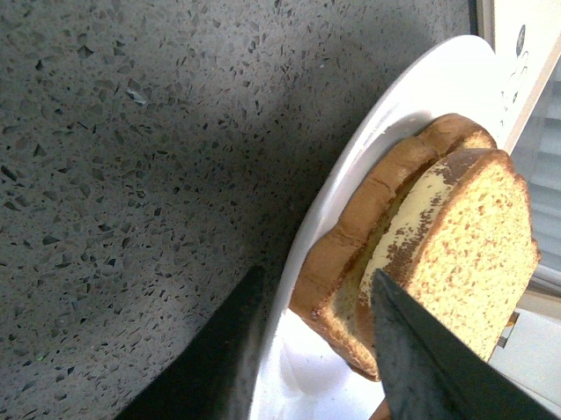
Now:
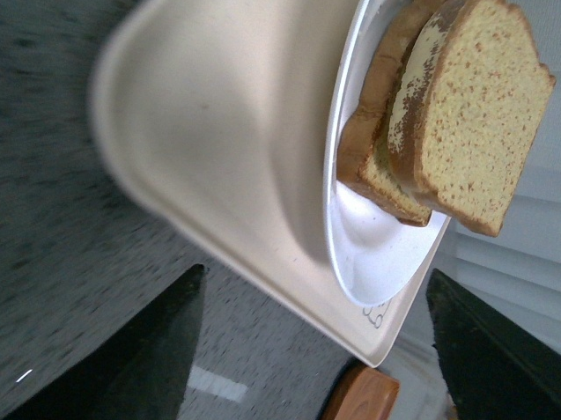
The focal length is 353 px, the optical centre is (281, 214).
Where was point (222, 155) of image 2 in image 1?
out of view
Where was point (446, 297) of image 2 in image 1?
on the gripper
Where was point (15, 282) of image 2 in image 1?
out of view
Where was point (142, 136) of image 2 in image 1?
out of view
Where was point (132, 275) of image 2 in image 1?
out of view
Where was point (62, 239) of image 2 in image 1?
out of view
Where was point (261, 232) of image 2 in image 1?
out of view
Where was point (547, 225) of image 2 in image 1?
out of view
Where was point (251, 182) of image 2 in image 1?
out of view
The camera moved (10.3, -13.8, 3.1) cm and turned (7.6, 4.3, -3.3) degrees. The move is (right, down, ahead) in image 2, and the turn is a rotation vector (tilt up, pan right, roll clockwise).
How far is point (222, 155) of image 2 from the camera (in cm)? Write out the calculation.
Same point in image 1: out of view, so can't triangulate
Depth by eye: about 13.0 cm
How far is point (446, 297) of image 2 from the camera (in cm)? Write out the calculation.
Same point in image 1: it moves with the camera, so can't triangulate
Depth by eye: about 8.8 cm
